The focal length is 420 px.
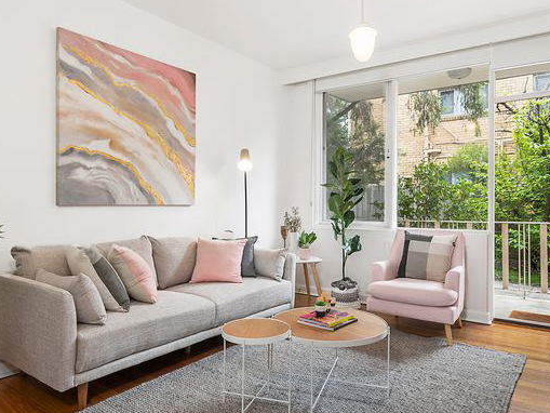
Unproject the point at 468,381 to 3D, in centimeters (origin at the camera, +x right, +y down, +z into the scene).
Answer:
(123, 111, 266)

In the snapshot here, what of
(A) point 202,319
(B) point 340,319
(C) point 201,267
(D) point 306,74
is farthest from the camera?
(D) point 306,74

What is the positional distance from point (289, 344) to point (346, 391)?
2.68 feet

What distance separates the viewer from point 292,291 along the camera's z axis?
389 cm

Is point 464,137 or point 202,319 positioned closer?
point 202,319

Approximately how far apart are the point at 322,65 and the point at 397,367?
345 centimetres

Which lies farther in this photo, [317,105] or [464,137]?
[317,105]

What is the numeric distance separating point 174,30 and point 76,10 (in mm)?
953

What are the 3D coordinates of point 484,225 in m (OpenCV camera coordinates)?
(2.07, 0.19, 4.12)

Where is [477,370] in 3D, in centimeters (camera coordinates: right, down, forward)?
(137, 111, 284)

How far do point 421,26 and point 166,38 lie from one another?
2358mm

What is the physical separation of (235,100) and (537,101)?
13.4 feet

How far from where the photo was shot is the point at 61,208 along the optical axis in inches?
123

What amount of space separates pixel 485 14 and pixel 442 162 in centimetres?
146

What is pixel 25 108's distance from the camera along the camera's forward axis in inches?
116

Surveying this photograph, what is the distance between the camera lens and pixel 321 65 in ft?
16.3

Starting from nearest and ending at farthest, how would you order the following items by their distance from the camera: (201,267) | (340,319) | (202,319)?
1. (340,319)
2. (202,319)
3. (201,267)

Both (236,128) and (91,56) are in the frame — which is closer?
(91,56)

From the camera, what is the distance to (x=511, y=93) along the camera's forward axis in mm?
3996

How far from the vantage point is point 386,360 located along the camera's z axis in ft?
9.99

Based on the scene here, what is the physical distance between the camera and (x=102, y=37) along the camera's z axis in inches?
134

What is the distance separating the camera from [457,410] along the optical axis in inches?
90.4

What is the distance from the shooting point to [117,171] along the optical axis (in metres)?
3.46
